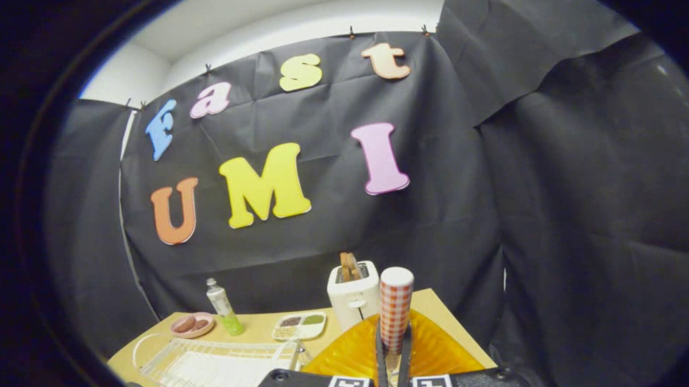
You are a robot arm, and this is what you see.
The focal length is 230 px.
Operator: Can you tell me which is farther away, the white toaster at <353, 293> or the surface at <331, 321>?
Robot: The surface at <331, 321>.
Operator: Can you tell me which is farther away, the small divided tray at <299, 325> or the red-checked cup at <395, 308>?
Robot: The small divided tray.
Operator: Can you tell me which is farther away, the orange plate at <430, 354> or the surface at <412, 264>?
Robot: The surface at <412, 264>.
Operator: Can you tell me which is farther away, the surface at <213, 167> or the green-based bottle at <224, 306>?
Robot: The surface at <213, 167>.
